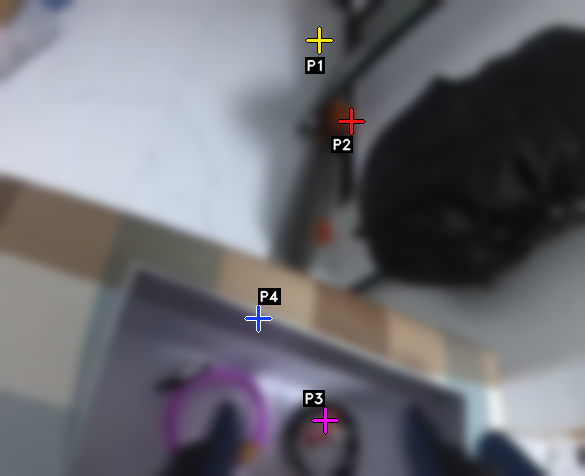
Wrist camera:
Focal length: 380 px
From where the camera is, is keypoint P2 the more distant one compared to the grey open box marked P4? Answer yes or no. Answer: Yes.
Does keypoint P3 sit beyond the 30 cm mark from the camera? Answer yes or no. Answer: No.
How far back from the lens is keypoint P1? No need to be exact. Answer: 152 cm.
